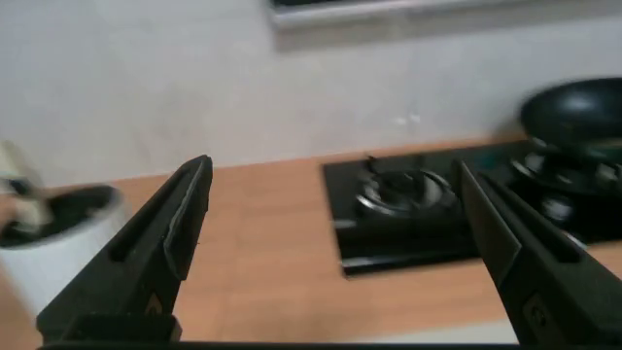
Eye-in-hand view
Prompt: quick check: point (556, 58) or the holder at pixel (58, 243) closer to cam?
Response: holder at pixel (58, 243)

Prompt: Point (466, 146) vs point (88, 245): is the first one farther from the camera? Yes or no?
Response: Yes.

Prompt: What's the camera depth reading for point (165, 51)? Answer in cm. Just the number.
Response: 79.0

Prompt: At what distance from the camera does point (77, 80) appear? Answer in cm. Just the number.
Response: 80.9

